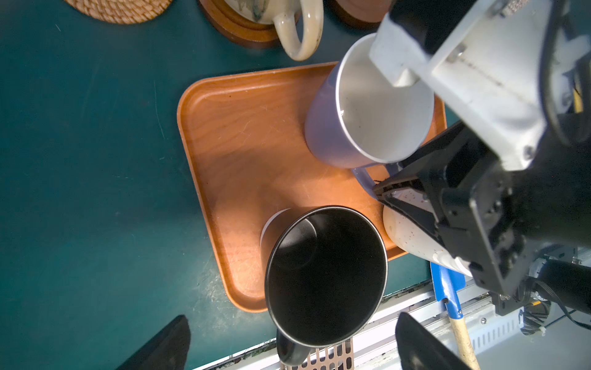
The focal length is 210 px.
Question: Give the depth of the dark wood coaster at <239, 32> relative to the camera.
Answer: 194mm

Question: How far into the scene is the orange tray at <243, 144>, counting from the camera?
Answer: 211mm

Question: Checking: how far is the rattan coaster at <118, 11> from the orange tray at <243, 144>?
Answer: 142mm

